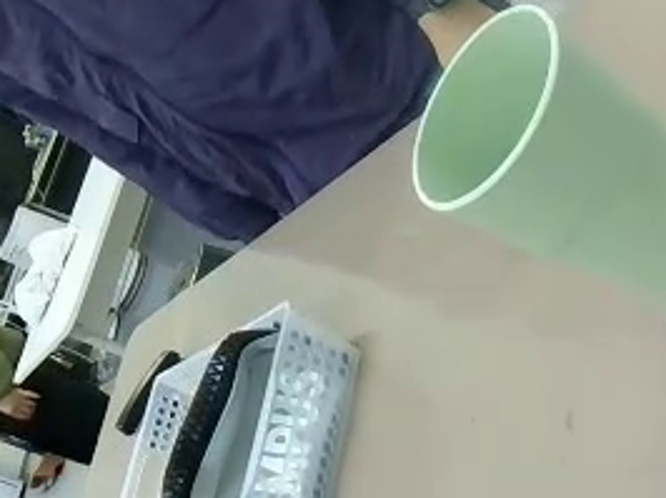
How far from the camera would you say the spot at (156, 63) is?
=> Somewhere near 0.820 meters.
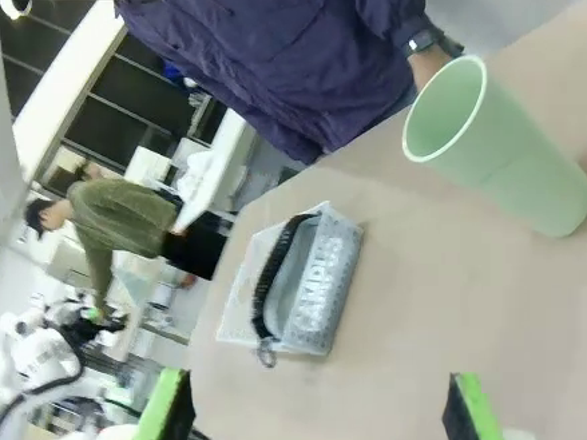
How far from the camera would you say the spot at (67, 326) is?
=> Somewhere near 1.097 meters.
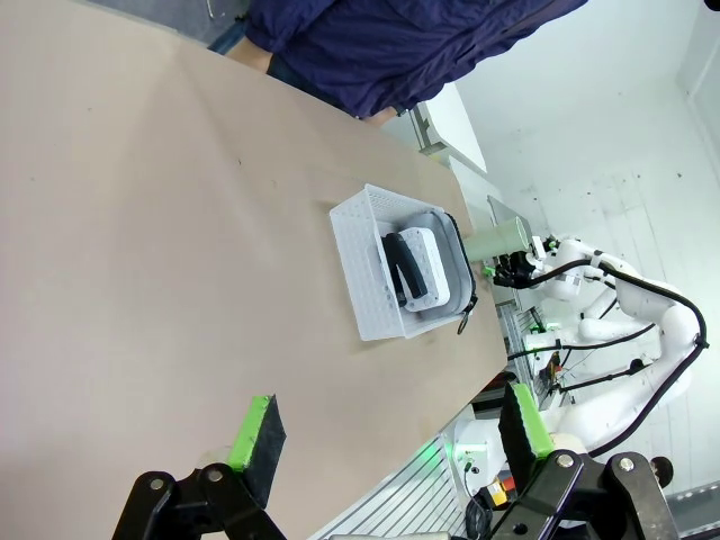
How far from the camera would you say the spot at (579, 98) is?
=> Somewhere near 2.735 meters.
